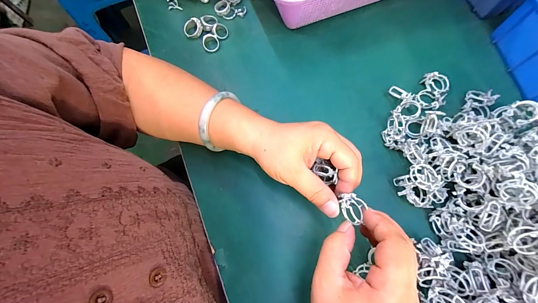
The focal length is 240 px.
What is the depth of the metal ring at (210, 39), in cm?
35.1
